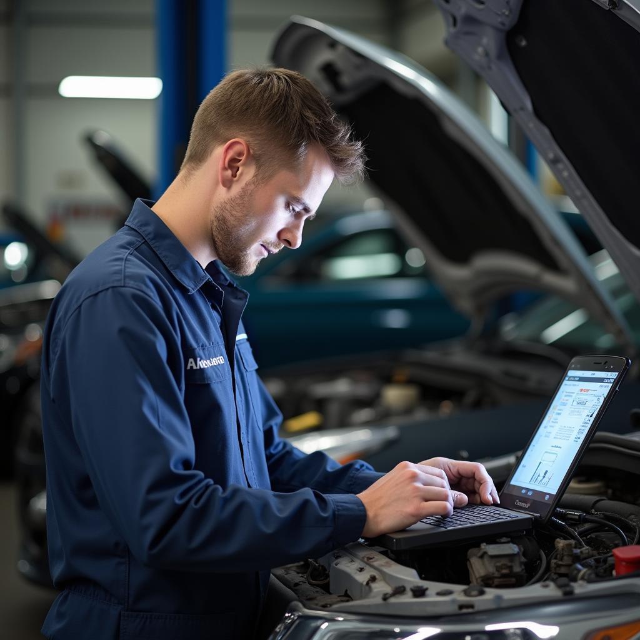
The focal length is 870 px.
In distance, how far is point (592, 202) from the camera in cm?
206

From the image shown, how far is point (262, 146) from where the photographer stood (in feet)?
4.46

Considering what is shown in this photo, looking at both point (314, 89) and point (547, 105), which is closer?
point (314, 89)

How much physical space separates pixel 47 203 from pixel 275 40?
33.3 ft

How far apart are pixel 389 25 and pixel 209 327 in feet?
37.9

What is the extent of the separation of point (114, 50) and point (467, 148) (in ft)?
34.1

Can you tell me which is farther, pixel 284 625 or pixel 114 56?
pixel 114 56

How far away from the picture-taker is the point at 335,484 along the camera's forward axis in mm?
1653

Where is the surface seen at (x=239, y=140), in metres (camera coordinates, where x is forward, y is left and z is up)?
(1.35, 0.13, 0.28)

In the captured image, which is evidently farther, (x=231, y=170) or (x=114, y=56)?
(x=114, y=56)

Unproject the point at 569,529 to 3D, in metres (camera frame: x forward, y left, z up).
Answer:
(1.51, -0.43, -0.36)

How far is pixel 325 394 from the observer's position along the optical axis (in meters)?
3.40

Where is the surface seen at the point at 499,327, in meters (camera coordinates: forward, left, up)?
(3.85, -0.79, -0.03)

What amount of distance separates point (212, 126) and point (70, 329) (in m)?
0.41

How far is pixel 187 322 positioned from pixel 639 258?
1.22 metres

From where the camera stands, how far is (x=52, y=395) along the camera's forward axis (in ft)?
4.21

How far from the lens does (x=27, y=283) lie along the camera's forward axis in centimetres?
635

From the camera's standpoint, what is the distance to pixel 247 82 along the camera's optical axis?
1403mm

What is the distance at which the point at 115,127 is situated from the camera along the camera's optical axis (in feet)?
41.1

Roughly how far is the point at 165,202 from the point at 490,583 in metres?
0.79

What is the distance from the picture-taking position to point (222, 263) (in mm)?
1501

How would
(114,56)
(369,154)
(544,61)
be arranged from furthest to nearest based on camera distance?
(114,56) → (369,154) → (544,61)

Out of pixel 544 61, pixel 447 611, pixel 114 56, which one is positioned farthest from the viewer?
pixel 114 56
